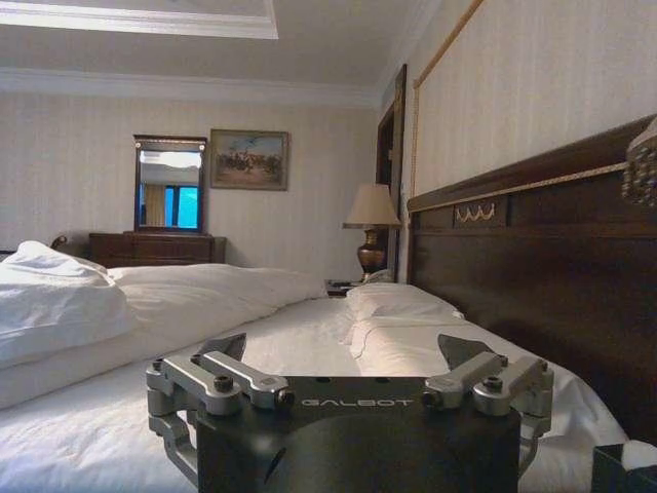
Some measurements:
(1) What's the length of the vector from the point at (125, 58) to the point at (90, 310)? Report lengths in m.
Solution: ~3.52 m
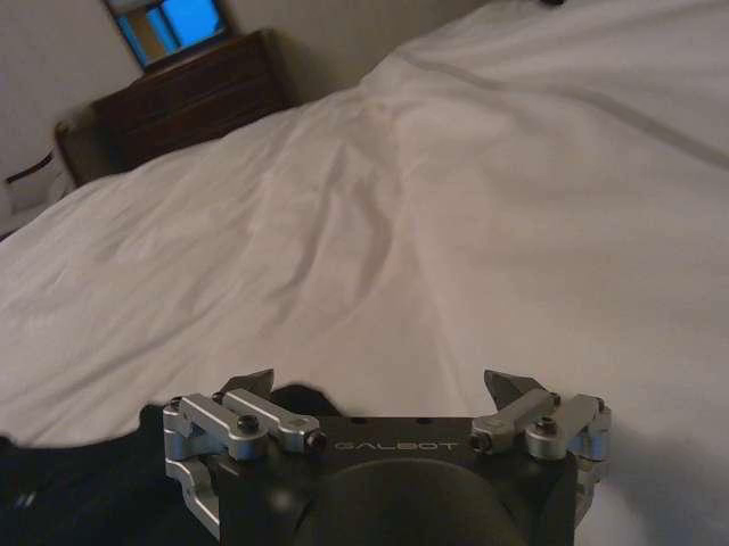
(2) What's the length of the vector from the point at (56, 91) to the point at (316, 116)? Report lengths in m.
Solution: ~3.02 m
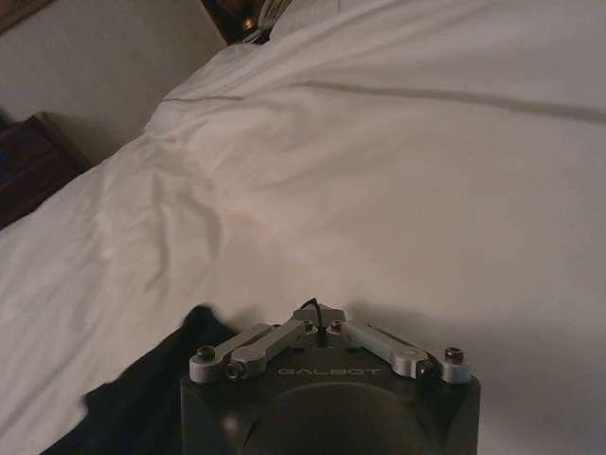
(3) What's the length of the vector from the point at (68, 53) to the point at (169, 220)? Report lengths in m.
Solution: ~2.97 m
